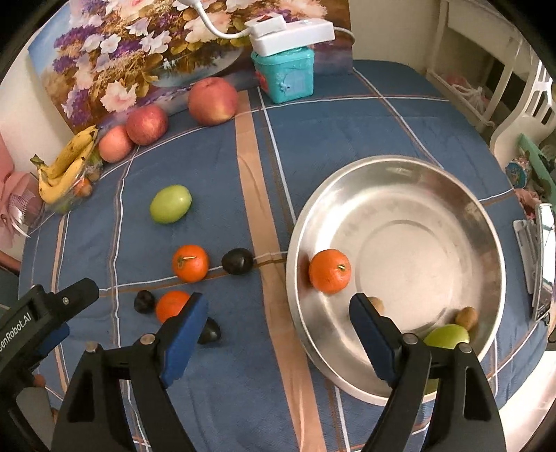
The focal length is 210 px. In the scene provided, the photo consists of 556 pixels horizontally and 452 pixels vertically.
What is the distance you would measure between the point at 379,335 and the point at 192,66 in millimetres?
417

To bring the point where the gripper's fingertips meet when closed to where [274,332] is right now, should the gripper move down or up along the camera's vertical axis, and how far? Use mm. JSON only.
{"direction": "down", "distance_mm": 45}

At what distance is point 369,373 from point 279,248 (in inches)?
5.55

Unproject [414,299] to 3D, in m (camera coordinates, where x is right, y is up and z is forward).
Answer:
(0.129, -0.057, 0.165)

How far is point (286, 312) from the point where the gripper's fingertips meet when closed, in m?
0.057

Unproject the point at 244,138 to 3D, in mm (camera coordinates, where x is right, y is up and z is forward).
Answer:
(-42, 129, 253)

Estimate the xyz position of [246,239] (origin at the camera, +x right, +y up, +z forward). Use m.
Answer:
(-0.030, 0.000, 0.207)

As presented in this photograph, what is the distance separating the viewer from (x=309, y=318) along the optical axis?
6.03 inches

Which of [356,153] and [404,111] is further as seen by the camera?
[404,111]

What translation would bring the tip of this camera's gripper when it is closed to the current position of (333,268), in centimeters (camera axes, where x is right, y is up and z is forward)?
(4.2, 1.4, 2.9)

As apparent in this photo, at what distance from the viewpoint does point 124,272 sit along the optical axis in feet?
0.708

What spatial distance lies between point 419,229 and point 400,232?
0.084 feet

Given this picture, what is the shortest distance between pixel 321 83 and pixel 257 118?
14.4cm

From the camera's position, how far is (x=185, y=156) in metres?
0.262

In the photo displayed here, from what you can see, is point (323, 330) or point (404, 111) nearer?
point (323, 330)

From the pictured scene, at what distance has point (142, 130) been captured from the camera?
26.1cm

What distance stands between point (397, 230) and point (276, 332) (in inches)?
6.00

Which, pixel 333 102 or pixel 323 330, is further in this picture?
pixel 333 102

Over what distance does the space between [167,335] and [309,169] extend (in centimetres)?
20.6

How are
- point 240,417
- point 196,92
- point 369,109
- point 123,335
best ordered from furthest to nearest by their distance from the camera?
point 369,109, point 196,92, point 123,335, point 240,417

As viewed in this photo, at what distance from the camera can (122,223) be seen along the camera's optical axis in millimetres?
243

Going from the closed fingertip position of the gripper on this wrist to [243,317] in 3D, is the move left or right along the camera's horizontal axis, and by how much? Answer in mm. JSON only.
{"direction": "left", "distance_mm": 32}

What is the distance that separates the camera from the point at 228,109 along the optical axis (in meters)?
0.256

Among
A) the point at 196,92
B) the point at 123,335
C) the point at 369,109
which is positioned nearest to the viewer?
the point at 123,335

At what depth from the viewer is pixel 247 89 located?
1.031 ft

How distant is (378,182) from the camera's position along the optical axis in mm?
196

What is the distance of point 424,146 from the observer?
0.723 ft
